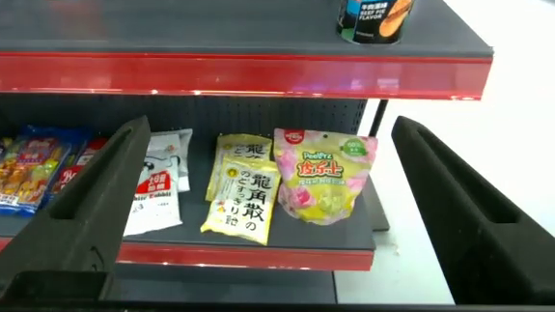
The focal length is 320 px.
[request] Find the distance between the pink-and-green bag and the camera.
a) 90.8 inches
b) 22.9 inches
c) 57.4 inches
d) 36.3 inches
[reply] b
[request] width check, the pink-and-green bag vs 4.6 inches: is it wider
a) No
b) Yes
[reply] b
